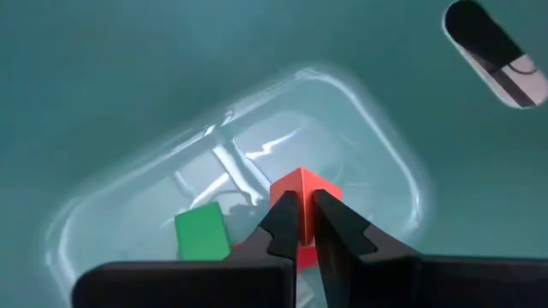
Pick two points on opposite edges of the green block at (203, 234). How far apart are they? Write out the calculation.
Real size: about 2.9 cm
Edges: (177, 240), (225, 229)
Size in the image = sqrt((225 - 177)^2 + (240 - 229)^2) = 49 px
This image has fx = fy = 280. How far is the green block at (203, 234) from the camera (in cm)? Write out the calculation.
Distance from the camera = focal length * real size / size in the image = 280 * 2.9 / 49 = 16.6 cm
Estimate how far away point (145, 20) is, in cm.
10.7
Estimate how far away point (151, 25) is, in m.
0.111
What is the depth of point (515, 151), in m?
0.139
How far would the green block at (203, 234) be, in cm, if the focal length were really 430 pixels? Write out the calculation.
Distance from the camera = focal length * real size / size in the image = 430 * 2.9 / 49 = 25.4 cm
